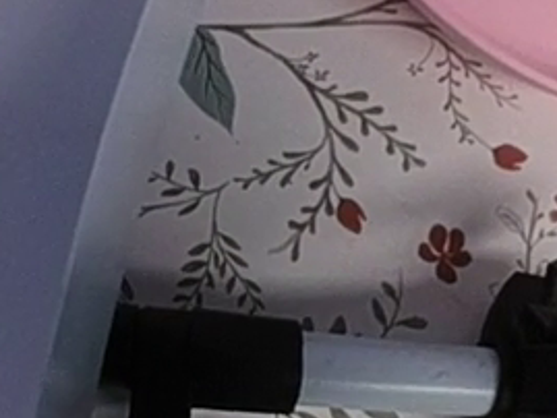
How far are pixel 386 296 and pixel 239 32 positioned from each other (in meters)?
0.092

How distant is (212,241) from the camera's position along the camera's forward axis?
0.199m

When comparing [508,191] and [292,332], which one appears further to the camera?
[508,191]

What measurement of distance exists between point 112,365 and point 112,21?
82mm

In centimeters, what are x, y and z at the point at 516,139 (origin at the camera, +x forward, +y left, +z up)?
(21.9, -7.7, 2.3)

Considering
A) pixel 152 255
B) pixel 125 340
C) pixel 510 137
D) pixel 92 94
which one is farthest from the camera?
pixel 510 137

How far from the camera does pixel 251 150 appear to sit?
206mm

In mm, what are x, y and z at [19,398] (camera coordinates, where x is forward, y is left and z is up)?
(124, 49, -35)

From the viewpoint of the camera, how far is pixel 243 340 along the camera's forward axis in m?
0.165

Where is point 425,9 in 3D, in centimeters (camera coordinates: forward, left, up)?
(19.8, -4.2, 5.9)

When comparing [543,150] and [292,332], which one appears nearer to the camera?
[292,332]

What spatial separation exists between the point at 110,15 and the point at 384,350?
102 mm

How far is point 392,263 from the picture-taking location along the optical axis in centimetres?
20.5

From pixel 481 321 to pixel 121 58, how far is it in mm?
133

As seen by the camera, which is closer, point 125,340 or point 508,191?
point 125,340

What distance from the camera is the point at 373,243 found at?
0.205 metres

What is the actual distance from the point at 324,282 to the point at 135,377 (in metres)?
0.064

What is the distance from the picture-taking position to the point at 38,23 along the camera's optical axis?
0.134 metres

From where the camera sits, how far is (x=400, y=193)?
21.0 cm

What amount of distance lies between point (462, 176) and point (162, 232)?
0.093 m

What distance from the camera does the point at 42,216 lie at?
0.129 metres

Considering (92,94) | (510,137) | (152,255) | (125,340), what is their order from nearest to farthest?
(92,94) < (125,340) < (152,255) < (510,137)

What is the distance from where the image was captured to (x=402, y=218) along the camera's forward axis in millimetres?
208
